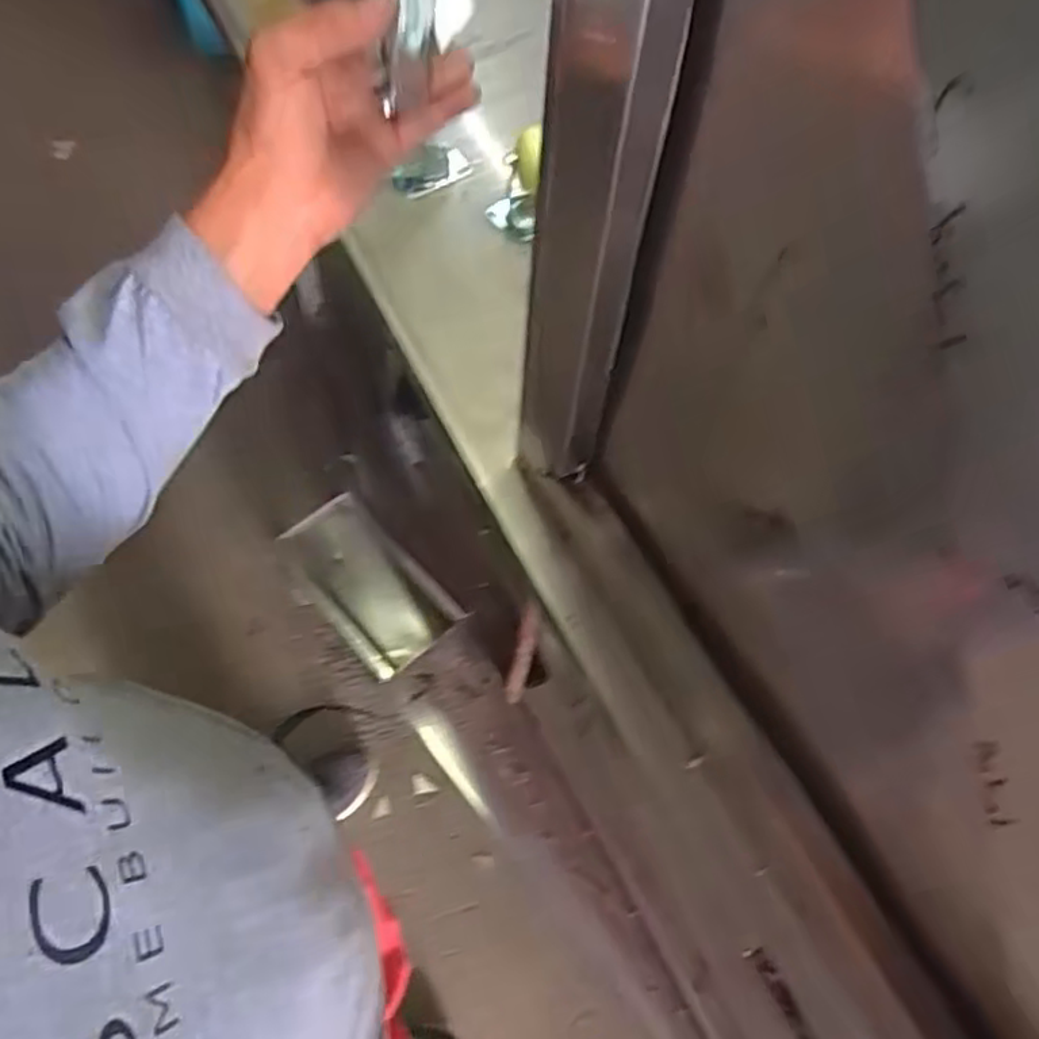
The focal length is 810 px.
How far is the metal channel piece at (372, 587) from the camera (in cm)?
135.5
